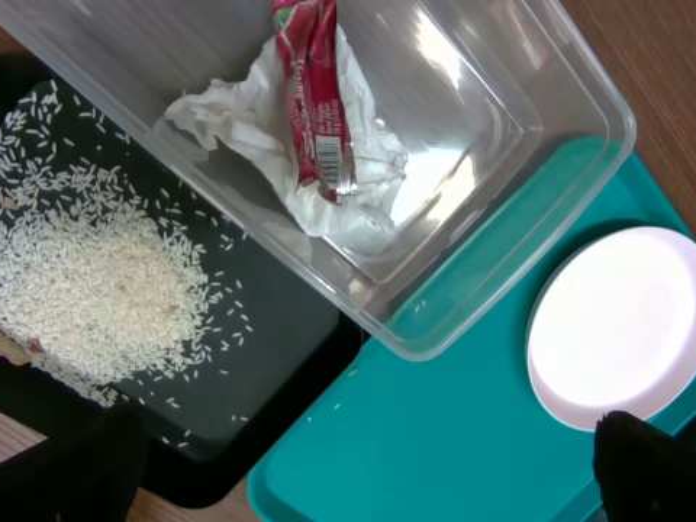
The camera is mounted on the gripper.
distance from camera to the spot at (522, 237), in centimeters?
Around 28.1 cm.
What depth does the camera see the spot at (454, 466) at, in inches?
Close to 16.4 in.
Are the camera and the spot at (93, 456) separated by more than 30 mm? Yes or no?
Yes
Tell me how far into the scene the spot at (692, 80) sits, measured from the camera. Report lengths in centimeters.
Its depth is about 35.8 cm.
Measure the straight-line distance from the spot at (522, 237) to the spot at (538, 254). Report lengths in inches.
Best guess: 1.1 in.
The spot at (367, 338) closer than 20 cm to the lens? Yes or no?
No
